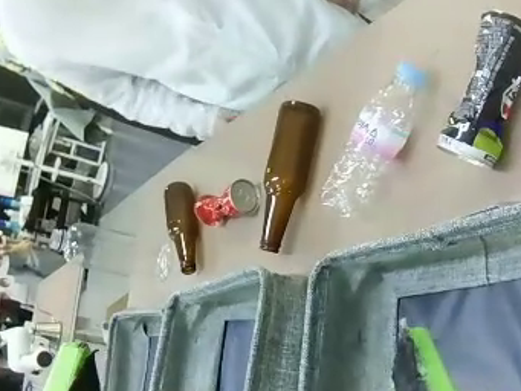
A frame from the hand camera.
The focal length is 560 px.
Of the statements the red can at column 240, row 197 is nearer or the dark can at column 509, row 43 is nearer, regarding closeness to the lens, which one is an error?
The red can is nearer
Imagine looking back at the camera from the far side of the scene. Would the dark can at column 509, row 43 be on your left or right compared to the small plastic bottle at column 384, row 127?
Left
If the image were spun a whole turn in its own plane, would the small plastic bottle at column 384, row 127 lie to the left or right of the red can at column 240, row 197?
Right
If a tool must reach the red can at column 240, row 197 from the side facing the dark can at column 509, row 43, is that left or right, from the camera's view?
Right
